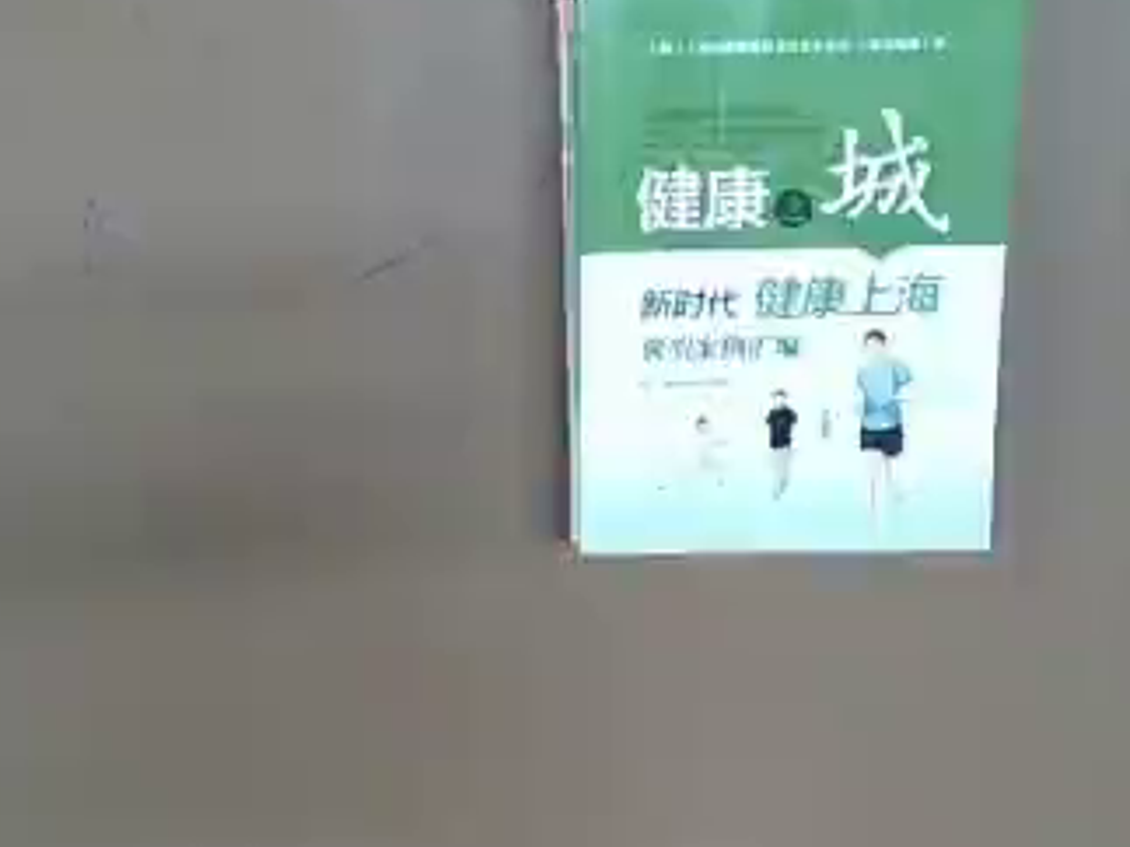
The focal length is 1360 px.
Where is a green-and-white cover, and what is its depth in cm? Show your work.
Pixel: (792, 124)
Edges: (571, 252), (1005, 252)
Span in pixels = 1005 − 571 = 434 px
True span ≈ 17.4 cm
Distance = focal length × true span / span in pixels = 1360 × 17.4 / 434 = 54.5 cm
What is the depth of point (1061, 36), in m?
0.562
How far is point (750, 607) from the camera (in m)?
0.619
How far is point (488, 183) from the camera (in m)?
0.575
